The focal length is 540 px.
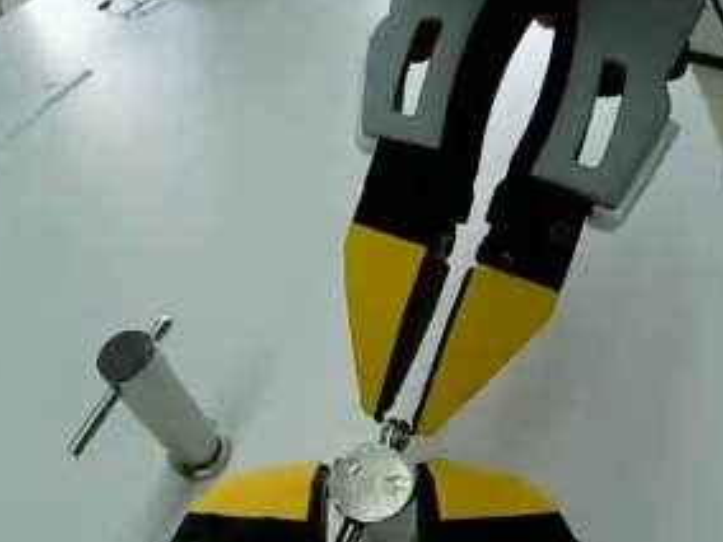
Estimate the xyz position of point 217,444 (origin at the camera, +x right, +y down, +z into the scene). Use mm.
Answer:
(-53, 64, 187)

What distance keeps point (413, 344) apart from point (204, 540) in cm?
7.4

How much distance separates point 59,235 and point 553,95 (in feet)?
0.961

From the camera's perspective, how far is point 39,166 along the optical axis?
1.183 feet

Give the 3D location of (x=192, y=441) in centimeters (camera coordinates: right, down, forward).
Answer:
(-5.7, 5.9, 17.2)

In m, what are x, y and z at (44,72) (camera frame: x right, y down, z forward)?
(-0.370, -0.223, 0.516)

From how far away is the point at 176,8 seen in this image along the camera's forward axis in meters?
0.601

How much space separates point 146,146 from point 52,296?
5.62 inches

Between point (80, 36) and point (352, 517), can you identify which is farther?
point (80, 36)

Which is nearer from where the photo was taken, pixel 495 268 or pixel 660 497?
pixel 495 268

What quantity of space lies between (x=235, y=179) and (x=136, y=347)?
184 millimetres

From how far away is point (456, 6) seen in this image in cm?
12.2

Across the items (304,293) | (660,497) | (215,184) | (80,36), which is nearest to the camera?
(660,497)

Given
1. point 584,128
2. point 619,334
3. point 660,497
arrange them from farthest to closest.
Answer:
point 619,334 > point 660,497 > point 584,128

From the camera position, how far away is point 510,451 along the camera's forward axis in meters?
0.180

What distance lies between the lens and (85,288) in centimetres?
26.1

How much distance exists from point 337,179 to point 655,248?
17.6 centimetres

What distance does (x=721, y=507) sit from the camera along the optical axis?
148mm

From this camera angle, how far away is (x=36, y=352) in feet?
0.762

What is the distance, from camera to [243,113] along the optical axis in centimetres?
37.2

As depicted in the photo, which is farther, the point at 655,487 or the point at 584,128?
the point at 655,487

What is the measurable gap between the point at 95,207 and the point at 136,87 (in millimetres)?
178

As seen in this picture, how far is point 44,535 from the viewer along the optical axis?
0.167 metres
